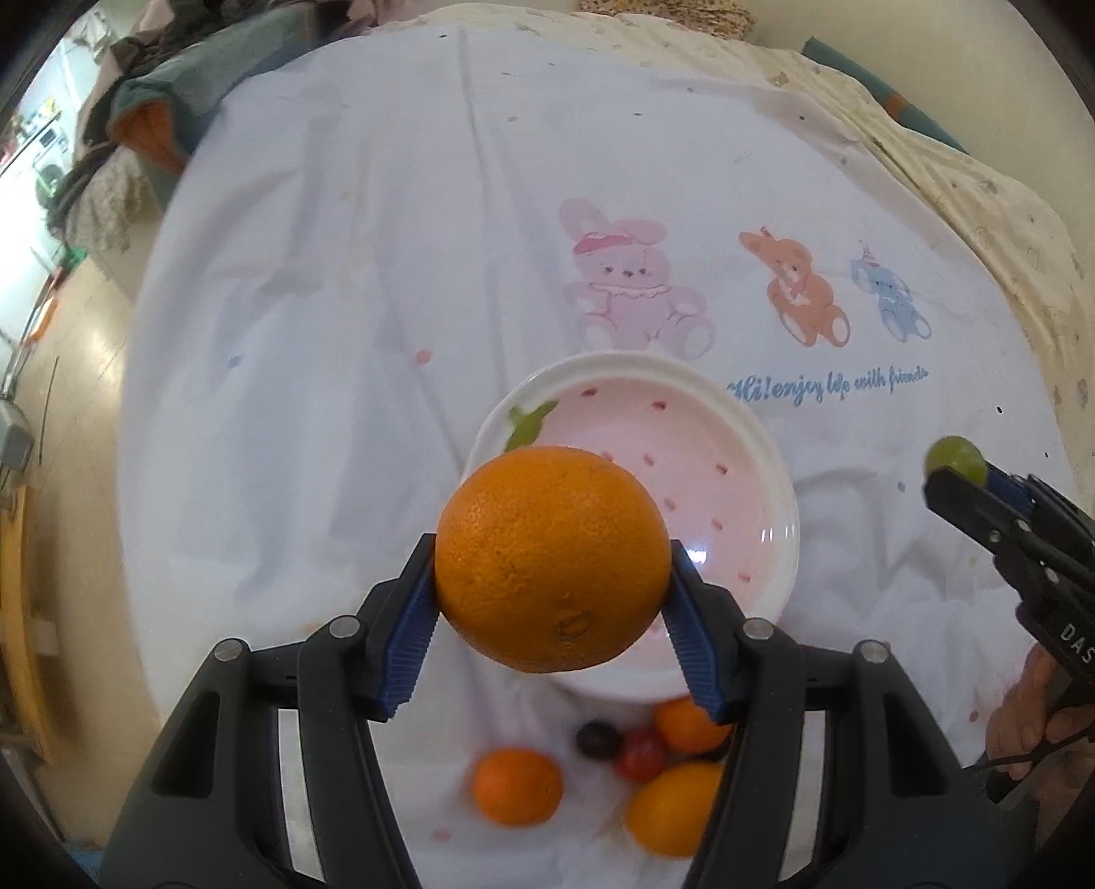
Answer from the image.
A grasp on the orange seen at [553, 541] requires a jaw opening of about 6 cm.
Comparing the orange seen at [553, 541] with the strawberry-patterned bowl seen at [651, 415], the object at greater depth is the strawberry-patterned bowl.
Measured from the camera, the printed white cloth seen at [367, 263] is 26 cm away.
